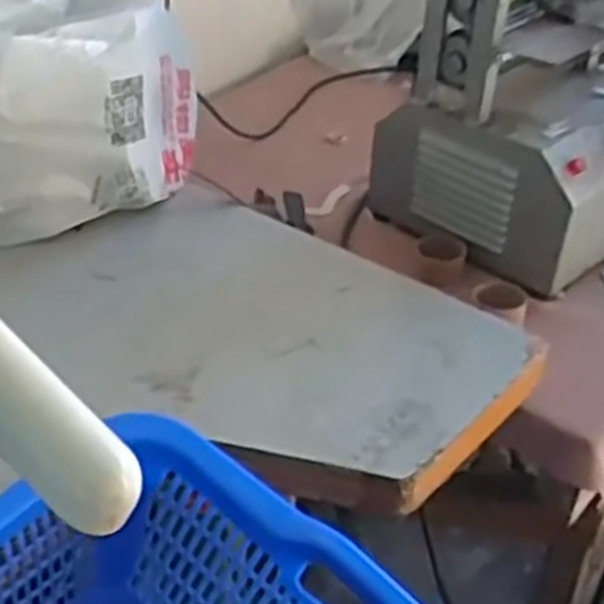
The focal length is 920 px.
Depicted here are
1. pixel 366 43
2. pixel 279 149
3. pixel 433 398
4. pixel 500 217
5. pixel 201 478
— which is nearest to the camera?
pixel 201 478

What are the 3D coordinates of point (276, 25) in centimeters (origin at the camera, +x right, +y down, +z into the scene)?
(-3.6, -34.7, 118.5)

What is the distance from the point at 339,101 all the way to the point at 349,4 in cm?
19.7

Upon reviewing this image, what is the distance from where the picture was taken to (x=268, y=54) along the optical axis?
119.7 centimetres

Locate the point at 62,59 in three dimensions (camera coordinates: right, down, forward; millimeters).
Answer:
(-178, -179, 673)

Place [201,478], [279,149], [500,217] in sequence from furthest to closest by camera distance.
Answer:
[279,149] → [500,217] → [201,478]

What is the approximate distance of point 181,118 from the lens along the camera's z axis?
84.0 cm

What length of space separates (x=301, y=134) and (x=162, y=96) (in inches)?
9.66

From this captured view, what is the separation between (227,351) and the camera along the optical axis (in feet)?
2.224

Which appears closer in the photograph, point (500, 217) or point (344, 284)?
point (344, 284)

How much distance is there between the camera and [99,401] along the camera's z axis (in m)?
0.618

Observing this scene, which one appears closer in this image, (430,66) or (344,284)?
(344,284)

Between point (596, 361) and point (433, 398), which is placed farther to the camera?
point (596, 361)

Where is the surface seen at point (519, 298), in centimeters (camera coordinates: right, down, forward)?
(17.2, -0.2, 76.8)

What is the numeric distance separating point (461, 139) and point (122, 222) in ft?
0.966

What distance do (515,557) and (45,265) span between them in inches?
21.62

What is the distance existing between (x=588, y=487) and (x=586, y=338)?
5.32 inches

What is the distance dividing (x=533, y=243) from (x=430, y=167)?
0.374ft

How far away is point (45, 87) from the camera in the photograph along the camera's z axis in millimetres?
677

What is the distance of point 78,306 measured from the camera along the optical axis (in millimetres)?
693

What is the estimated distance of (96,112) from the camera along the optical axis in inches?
27.85

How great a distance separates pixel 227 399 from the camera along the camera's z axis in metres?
0.615

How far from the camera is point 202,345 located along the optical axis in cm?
68.3
